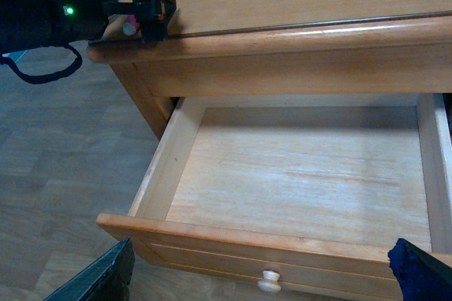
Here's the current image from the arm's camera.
Sideways adjustment for the pulled-out drawer located at (297, 187)? In millimeters, please.
Answer: 81 mm right.
What is the forward (approach-axis) distance from the jaw tips to the pulled-out drawer located at (297, 187)? In millimeters, please.
Answer: 282 mm.
